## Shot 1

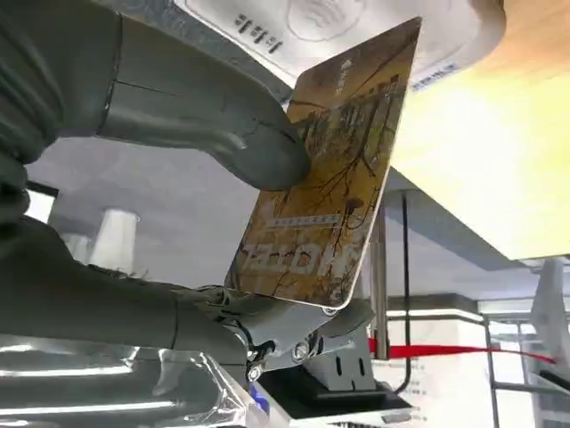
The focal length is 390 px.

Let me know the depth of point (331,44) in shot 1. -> The distance from the camera to point (331,44) in shot 1 is 15.8 cm.
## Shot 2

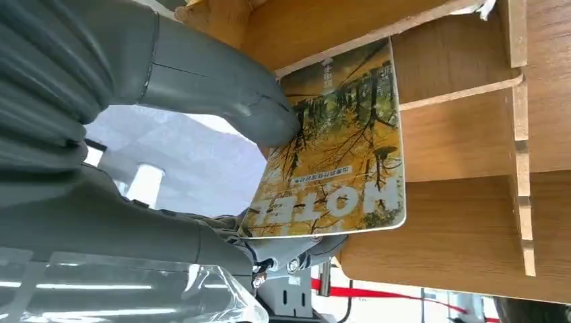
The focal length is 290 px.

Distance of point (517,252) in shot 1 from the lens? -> The estimated depth of point (517,252) in shot 1 from the camera is 52.6 cm.
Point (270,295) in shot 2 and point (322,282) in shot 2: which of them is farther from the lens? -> Comparing how far point (270,295) in shot 2 and point (322,282) in shot 2 are from the camera, the farther is point (322,282) in shot 2.
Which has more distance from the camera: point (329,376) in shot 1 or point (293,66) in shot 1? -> Between point (293,66) in shot 1 and point (329,376) in shot 1, the greater distance from the camera belongs to point (329,376) in shot 1.
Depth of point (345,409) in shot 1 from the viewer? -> The camera is separated from point (345,409) in shot 1 by 93.6 cm.
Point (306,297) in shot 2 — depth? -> The distance from the camera to point (306,297) in shot 2 comes out to 112.1 cm.
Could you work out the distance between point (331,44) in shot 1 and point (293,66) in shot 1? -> The estimated distance from point (293,66) in shot 1 to point (331,44) in shot 1 is 2.1 cm.
